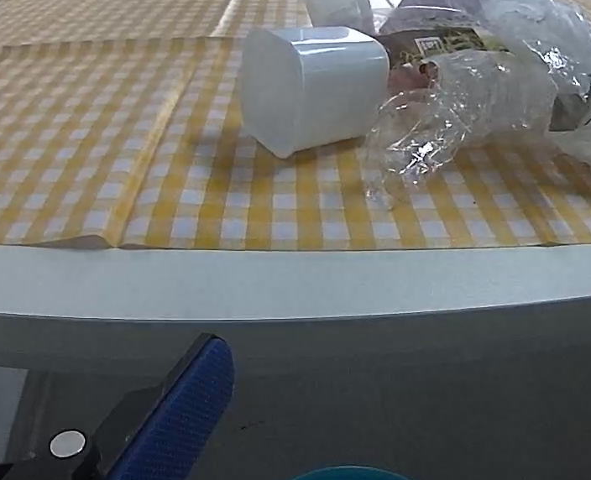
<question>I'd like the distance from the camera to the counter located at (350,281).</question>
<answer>~7.7 inches</answer>
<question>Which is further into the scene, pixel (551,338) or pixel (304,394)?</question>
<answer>Pixel (304,394)</answer>
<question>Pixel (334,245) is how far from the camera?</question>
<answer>~8.4 inches</answer>
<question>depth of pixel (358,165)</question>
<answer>~10.3 inches</answer>
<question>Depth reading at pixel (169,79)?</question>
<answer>~13.7 inches</answer>
